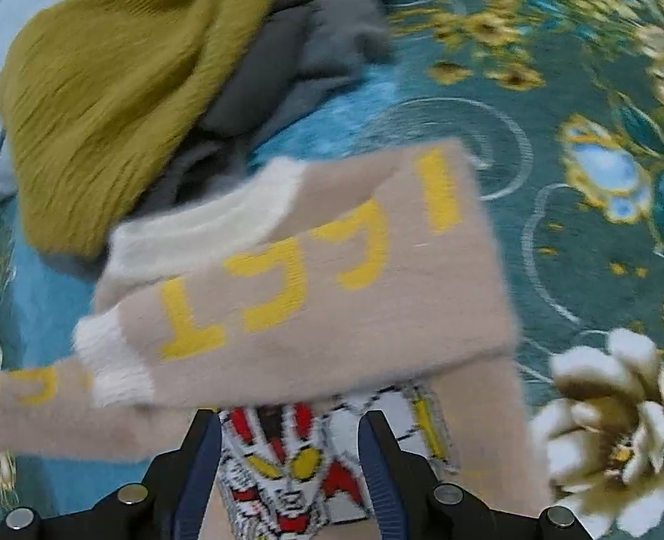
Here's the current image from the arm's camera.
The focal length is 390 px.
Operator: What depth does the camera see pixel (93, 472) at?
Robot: 12.8 inches
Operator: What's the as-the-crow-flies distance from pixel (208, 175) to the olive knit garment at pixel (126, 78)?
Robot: 4.3 inches
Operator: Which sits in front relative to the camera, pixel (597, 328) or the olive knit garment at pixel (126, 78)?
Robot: Pixel (597, 328)
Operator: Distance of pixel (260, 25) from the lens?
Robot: 10.9 inches
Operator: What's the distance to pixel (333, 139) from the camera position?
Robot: 11.8 inches
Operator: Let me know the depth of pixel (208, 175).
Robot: 11.5 inches
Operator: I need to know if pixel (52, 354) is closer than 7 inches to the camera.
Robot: No
